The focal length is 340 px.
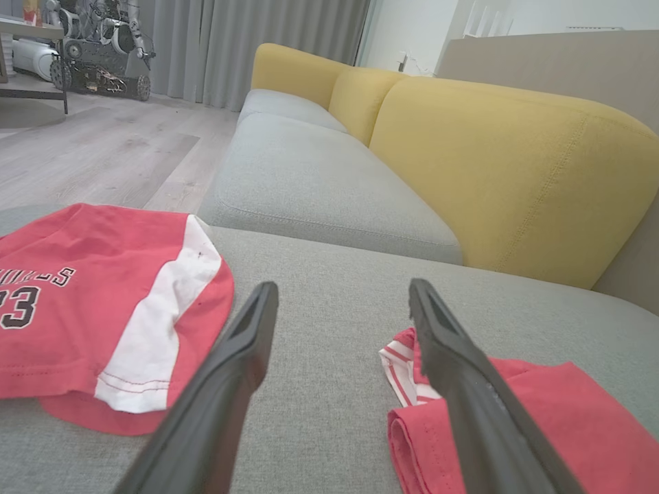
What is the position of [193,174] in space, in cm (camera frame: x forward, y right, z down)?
(163.7, -64.5, -34.5)

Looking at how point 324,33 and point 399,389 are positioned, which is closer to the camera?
point 399,389

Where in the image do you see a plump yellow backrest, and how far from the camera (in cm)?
[513,171], 69.0 cm

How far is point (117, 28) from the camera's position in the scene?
2.665 metres

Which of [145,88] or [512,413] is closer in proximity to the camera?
[512,413]

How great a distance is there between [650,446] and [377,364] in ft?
0.686

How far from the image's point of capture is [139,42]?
2756 millimetres

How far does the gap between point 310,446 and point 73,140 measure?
6.570 feet

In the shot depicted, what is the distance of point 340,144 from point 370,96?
66.7cm

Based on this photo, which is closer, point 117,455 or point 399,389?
point 117,455

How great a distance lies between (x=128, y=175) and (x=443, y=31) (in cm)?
166.6

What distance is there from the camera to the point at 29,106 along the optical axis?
1.979 meters

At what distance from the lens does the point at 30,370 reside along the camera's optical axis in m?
0.185

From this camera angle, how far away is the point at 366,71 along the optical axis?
6.579 ft

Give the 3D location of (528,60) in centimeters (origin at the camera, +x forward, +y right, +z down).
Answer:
(113.7, 68.9, -64.5)

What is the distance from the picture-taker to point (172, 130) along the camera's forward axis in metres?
2.264

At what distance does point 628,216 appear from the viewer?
0.666m

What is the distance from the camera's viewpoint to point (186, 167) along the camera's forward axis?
169.9 centimetres
